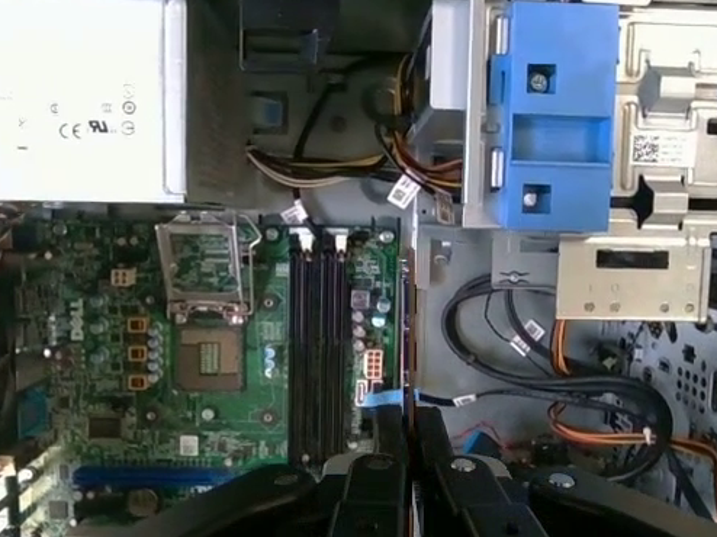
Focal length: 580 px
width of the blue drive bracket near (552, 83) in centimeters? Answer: ~4.1 cm
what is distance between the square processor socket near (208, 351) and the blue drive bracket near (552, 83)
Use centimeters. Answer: ~26.1 cm
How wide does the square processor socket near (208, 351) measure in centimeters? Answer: ~4.0 cm
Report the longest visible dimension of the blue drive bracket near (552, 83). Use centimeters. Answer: ~8.2 cm
